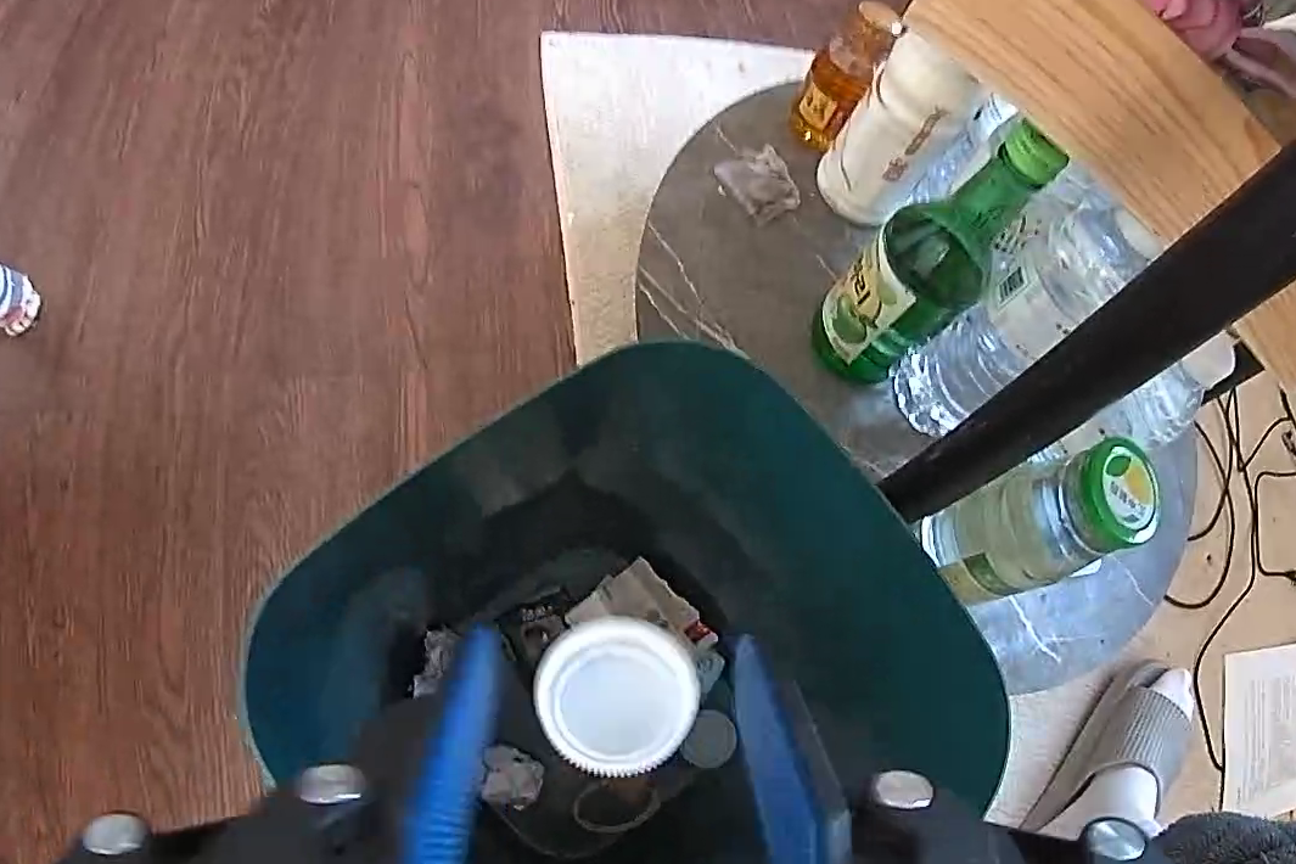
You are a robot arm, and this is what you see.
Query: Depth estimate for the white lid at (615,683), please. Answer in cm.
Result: I'd say 11.8 cm.
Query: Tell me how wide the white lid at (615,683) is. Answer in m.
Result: About 0.027 m across.
